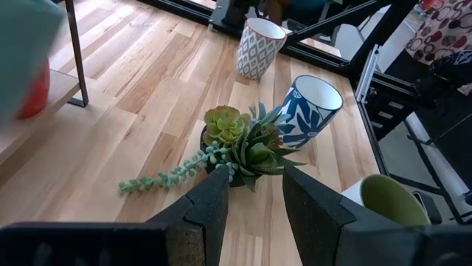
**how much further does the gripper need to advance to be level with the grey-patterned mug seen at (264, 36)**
39.2 cm.

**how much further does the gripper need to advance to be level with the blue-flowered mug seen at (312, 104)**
24.4 cm.

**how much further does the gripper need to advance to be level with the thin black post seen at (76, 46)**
21.0 cm.

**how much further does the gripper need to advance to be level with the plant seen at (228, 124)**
19.7 cm.

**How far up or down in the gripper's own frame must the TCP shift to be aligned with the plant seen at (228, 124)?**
3.7 cm down.

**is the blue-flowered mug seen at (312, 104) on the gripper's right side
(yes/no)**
Yes.

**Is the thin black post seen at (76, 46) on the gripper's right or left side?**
Left.

